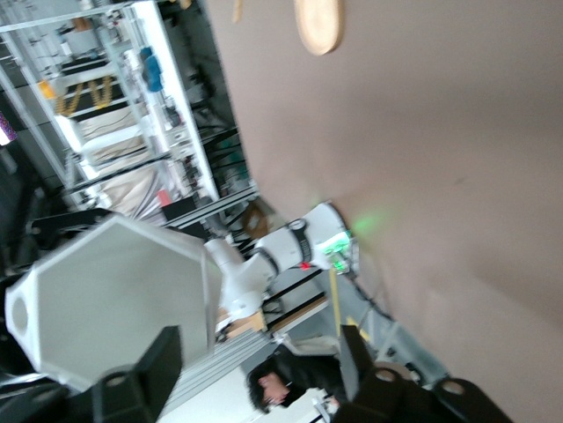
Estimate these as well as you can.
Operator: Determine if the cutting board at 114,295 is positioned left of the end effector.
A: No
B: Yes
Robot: B
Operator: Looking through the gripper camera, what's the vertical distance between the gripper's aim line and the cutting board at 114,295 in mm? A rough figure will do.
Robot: 11 millimetres up
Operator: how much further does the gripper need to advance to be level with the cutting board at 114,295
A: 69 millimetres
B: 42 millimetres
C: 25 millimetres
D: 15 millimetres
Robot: C
